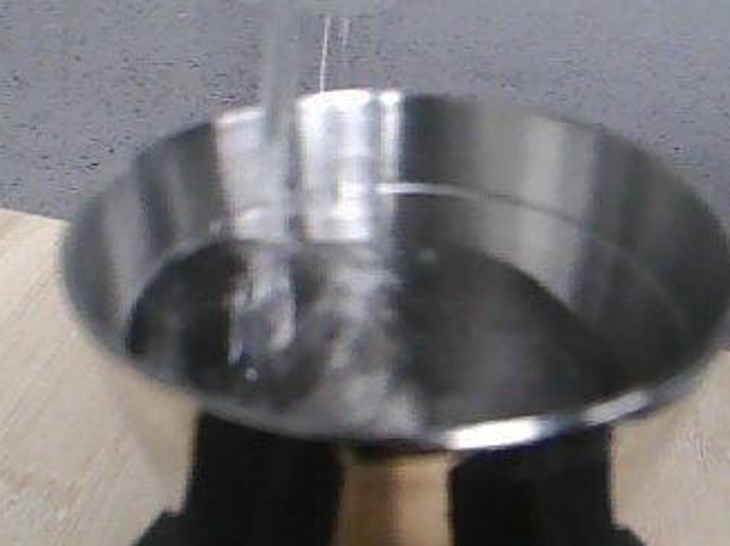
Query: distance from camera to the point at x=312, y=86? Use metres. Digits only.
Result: 0.467
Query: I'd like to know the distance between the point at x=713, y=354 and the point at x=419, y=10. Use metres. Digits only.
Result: 0.508
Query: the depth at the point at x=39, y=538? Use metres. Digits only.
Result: 0.227
